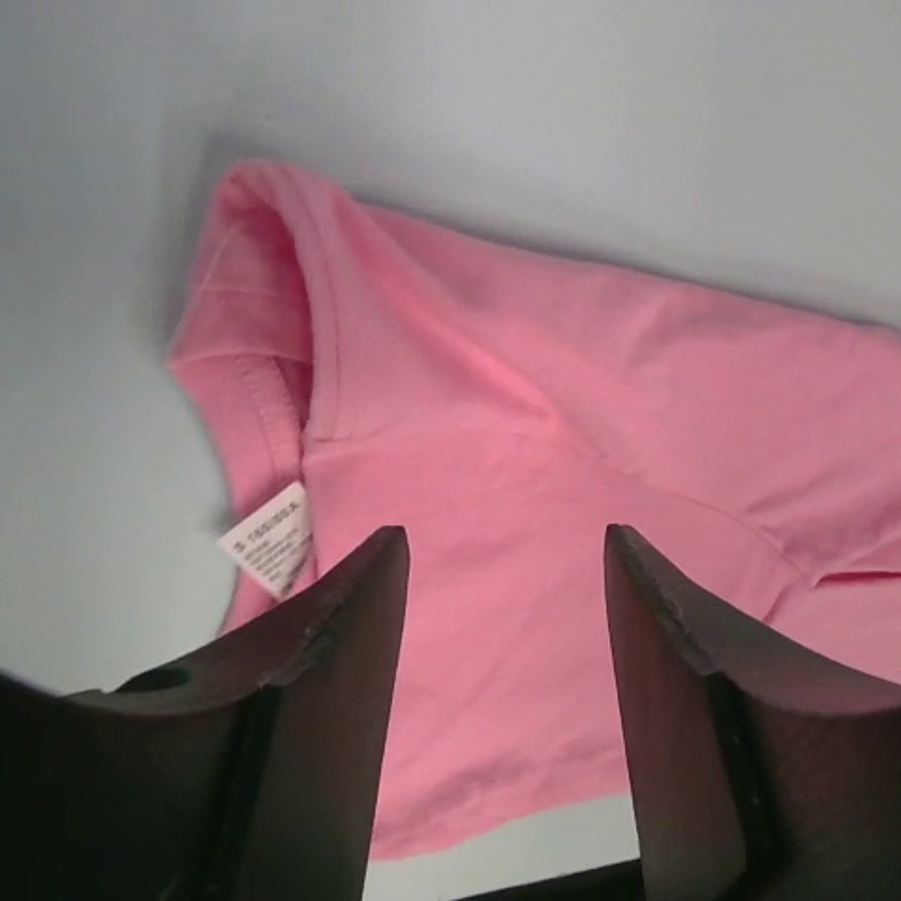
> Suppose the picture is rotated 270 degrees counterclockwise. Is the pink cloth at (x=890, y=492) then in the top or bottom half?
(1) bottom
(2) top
1
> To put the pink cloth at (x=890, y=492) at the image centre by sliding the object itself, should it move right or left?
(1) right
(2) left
2
